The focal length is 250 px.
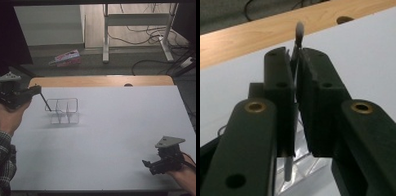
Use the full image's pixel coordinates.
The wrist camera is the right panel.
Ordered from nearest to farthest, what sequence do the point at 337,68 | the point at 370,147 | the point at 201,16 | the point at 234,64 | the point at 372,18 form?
the point at 370,147 < the point at 234,64 < the point at 337,68 < the point at 372,18 < the point at 201,16

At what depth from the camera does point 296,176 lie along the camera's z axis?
313mm

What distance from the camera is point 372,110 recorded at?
8.1cm

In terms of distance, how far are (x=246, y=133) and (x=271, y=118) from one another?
0.010 m

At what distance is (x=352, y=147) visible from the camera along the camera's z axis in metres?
0.073

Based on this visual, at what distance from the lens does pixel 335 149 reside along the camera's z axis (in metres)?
0.091

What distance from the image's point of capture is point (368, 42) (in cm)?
50.4

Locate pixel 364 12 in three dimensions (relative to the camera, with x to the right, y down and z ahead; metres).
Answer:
(0.155, -0.200, 0.600)

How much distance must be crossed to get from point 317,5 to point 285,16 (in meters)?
0.092

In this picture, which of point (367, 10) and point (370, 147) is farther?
point (367, 10)

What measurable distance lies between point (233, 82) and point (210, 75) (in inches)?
1.46

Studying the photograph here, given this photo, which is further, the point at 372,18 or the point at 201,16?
the point at 201,16

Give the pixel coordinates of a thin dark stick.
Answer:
(298, 41)

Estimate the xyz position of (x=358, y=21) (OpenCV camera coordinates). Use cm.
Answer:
(12.5, -16.1, 53.9)

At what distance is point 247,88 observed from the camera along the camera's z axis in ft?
1.263

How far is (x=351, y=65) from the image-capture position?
17.96 inches

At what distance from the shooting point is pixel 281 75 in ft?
0.319

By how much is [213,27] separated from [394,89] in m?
1.268
